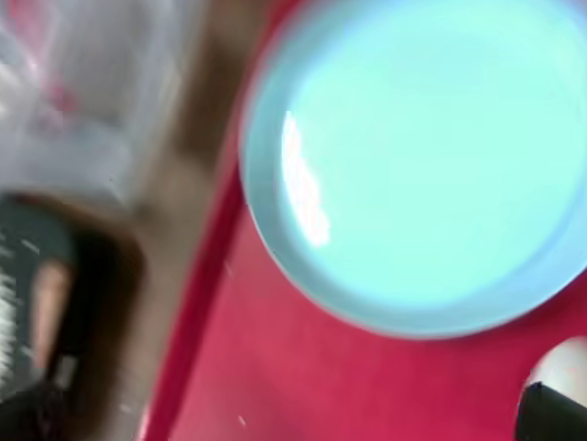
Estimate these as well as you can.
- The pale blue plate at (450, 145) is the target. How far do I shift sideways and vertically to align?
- right by 7.9 cm; up by 1.2 cm
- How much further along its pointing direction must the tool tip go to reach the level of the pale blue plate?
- 16.5 cm
